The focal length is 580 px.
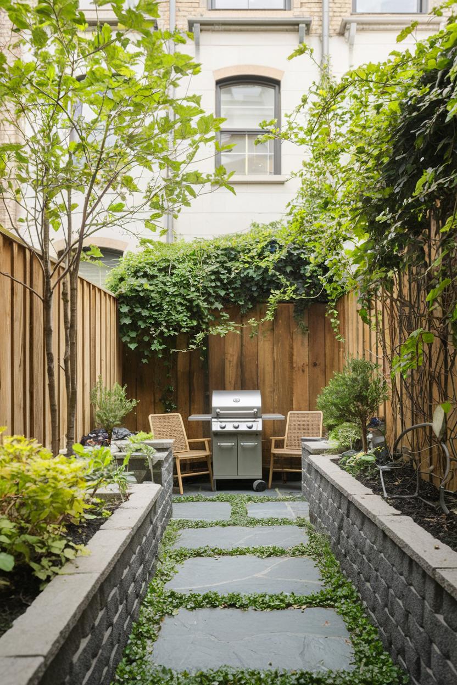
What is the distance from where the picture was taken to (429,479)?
394 centimetres

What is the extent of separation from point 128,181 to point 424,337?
208 cm

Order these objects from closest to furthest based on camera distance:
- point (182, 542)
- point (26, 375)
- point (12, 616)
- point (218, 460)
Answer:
point (12, 616)
point (26, 375)
point (182, 542)
point (218, 460)

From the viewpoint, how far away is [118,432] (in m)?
5.57

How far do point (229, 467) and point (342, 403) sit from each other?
2667 mm

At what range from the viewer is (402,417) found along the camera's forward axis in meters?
4.36

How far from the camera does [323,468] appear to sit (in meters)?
4.64

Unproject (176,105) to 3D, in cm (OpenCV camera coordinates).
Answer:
(-29, -132, 327)

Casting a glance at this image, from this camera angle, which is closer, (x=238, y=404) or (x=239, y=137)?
(x=238, y=404)

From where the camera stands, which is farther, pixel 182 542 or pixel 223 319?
pixel 223 319

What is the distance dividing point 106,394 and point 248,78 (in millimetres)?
5603

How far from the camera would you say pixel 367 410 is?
16.1 feet

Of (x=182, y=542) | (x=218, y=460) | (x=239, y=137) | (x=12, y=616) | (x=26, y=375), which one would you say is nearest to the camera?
(x=12, y=616)

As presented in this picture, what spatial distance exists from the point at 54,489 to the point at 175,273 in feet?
17.5

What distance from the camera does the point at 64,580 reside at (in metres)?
2.12

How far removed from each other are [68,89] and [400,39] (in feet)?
5.96

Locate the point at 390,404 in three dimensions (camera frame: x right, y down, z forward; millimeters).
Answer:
(1425, 543, 5133)

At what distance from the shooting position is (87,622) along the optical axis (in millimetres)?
2059

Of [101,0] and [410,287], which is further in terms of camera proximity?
[410,287]

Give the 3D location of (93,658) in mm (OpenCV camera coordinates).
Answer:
(-492, 1154, 2131)

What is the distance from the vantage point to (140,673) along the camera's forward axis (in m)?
2.53

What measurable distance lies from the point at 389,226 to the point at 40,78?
230cm

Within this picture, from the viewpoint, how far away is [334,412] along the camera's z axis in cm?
498
